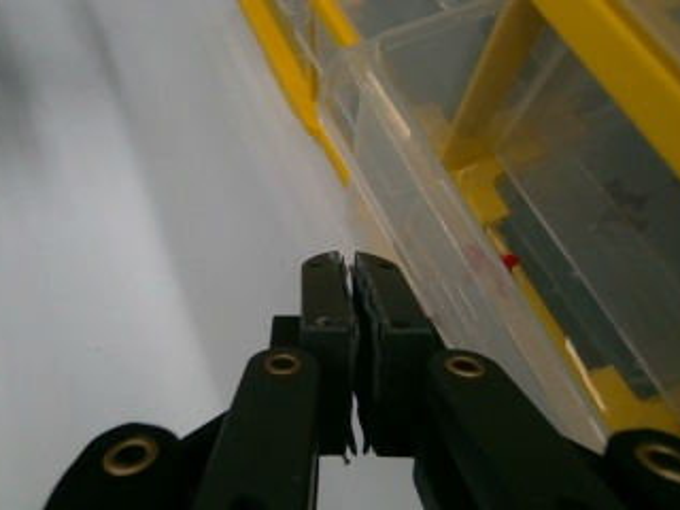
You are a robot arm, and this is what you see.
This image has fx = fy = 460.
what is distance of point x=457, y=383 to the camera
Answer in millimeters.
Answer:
70 mm, roughly.
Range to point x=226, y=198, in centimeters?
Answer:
Approximately 31.2 cm.
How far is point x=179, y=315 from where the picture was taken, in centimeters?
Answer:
About 28.2 cm from the camera.
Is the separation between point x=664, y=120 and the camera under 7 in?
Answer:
Yes.
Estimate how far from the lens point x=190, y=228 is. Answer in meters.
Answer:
Roughly 0.303 m from the viewpoint.
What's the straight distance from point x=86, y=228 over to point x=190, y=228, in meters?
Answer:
Looks like 0.073 m.
